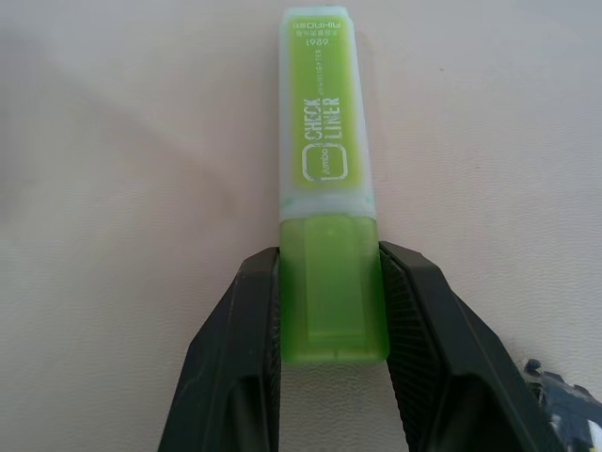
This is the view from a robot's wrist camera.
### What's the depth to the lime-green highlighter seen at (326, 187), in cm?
9.3 centimetres

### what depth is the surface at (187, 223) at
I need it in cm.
10.5 centimetres

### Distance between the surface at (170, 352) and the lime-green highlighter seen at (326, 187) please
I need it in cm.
5.6 centimetres

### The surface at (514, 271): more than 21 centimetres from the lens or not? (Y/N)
N

